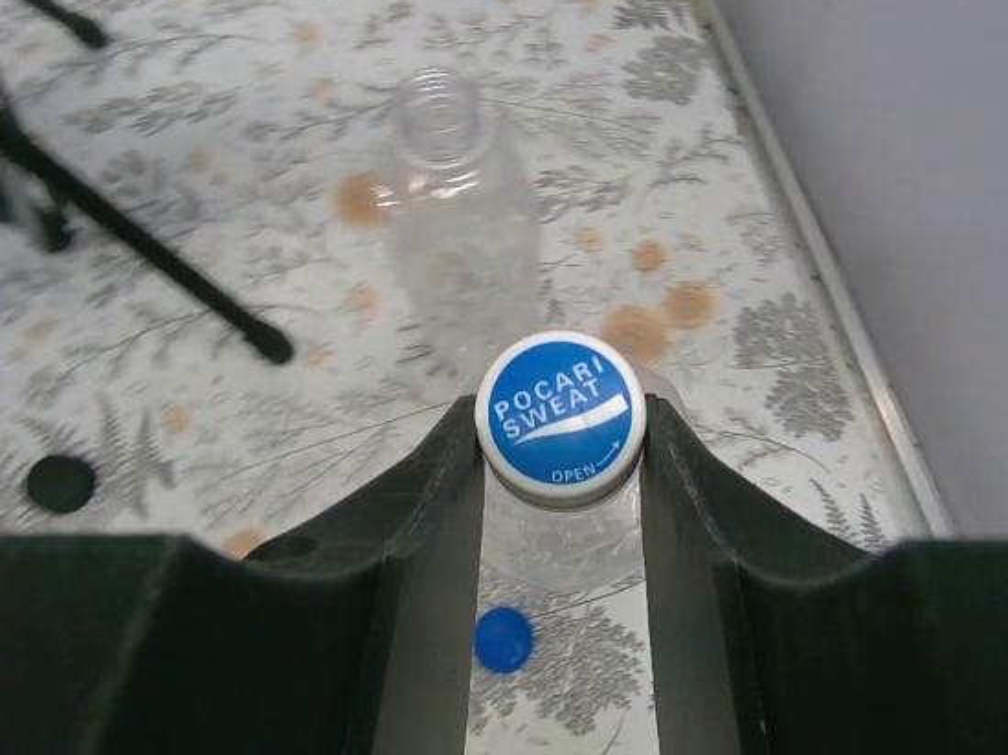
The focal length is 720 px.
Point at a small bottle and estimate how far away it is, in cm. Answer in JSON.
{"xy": [465, 230], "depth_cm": 25.9}
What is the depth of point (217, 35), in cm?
47.7
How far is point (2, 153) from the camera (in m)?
0.26
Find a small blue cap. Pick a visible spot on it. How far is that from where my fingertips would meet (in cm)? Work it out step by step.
Where the fingertips would meet: at (566, 415), depth ≈ 14.9 cm
Small blue cap: at (502, 631), depth ≈ 34.4 cm
Forward = object depth − fingertip depth = 34.4 − 14.9 = 19.5 cm
Right of the fingertips ≈ -3.3 cm
Down from the fingertips ≈ 12.9 cm
Total distance = √(forward² + right² + down²) = √(19.5² + (-3.3)² + 12.9²) = 23.6 cm
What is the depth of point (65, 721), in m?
0.03
